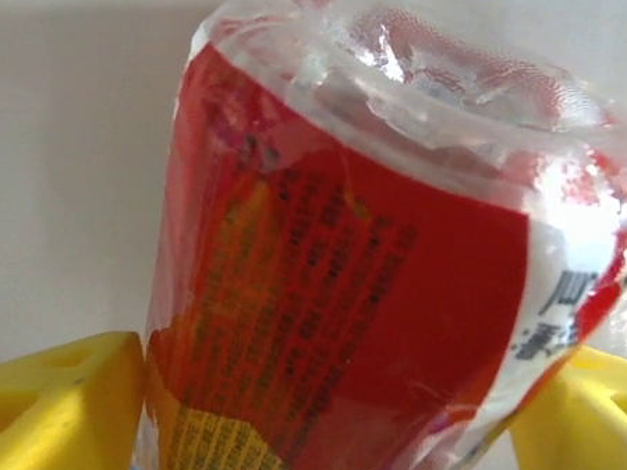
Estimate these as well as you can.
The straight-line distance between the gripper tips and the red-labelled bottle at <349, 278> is 4.3 cm.
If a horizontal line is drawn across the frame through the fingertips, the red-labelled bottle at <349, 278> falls above it.
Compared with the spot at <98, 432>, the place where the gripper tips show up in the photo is higher.
